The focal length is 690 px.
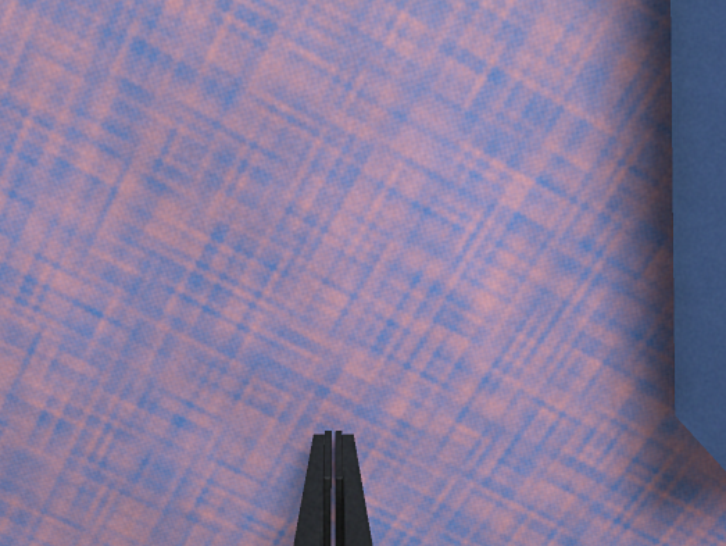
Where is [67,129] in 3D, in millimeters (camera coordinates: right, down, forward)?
(-52, -25, 120)

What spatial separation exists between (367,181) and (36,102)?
59 millimetres

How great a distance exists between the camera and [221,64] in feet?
0.38

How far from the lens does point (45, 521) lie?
143mm

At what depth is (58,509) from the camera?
14.2 centimetres

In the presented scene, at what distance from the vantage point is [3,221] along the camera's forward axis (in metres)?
0.12

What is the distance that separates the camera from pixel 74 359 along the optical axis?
0.13m

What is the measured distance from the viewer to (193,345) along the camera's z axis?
0.13 m

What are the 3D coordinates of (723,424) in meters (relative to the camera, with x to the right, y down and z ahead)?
(0.059, 0.025, 0.116)

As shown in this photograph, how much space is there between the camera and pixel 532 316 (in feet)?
0.43

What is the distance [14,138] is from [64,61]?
17 millimetres

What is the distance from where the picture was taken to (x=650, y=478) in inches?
5.53

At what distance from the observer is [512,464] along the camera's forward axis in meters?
0.14

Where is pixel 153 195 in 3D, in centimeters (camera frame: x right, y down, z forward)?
(-3.8, -1.4, 12.3)
